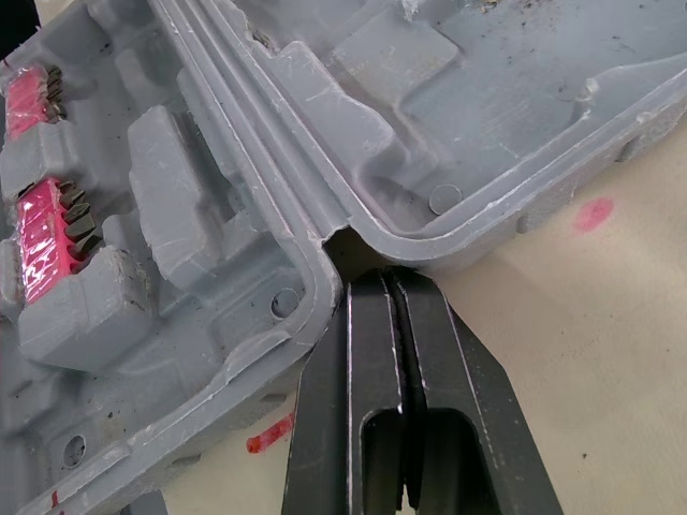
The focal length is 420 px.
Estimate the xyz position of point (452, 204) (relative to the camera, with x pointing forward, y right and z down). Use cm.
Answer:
(10.0, 2.6, -1.3)

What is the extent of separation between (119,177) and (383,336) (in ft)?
0.434

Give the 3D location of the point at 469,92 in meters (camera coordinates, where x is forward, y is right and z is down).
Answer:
(0.109, 0.033, -0.043)

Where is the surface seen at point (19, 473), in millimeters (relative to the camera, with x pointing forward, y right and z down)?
(116, -90, 60)

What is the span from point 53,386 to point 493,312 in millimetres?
127

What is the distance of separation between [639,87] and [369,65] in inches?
2.71

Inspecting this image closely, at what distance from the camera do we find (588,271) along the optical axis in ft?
0.315

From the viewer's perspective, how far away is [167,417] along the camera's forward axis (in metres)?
0.088

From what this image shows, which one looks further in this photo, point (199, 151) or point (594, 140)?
point (199, 151)

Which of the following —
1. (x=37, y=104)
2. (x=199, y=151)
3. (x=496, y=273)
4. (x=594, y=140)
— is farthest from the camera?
(x=37, y=104)

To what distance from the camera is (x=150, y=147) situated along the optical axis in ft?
0.425

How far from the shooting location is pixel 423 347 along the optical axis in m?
0.063

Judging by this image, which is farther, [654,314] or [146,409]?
[146,409]

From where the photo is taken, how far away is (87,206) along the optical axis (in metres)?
0.138

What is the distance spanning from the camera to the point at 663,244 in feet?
0.301

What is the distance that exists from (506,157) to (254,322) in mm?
75

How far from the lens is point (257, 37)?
0.121 metres

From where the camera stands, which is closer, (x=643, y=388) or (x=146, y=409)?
(x=643, y=388)

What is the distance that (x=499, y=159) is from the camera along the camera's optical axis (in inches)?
3.91

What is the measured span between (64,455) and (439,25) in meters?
0.162

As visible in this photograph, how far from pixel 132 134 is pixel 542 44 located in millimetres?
123

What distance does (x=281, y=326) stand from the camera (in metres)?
0.084

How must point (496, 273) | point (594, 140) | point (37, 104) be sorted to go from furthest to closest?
point (37, 104), point (496, 273), point (594, 140)
